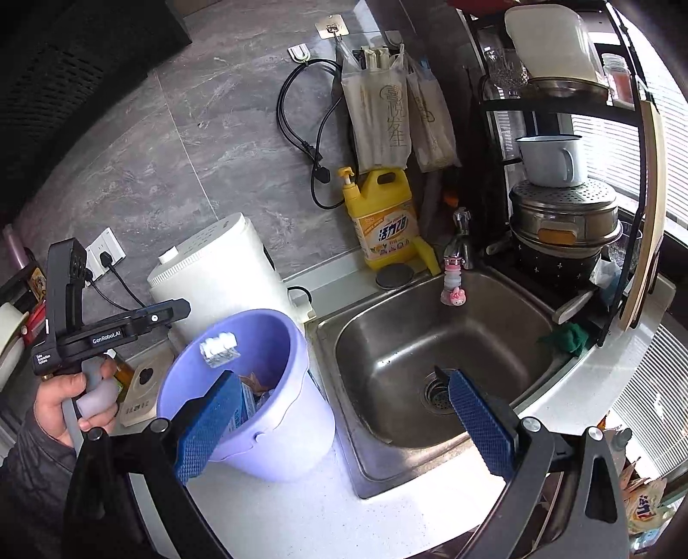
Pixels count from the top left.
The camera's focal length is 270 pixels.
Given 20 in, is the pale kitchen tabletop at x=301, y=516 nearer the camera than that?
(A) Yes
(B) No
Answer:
(A) Yes
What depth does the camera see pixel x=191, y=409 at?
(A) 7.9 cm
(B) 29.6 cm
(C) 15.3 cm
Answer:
(A) 7.9 cm
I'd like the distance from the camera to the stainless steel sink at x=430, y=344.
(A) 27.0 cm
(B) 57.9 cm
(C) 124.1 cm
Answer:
(B) 57.9 cm
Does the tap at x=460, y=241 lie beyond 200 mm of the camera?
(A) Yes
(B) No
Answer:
(A) Yes
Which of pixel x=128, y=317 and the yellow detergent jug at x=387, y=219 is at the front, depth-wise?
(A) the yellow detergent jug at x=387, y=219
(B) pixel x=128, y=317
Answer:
(B) pixel x=128, y=317
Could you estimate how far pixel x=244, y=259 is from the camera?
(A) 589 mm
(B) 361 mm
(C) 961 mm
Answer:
(B) 361 mm
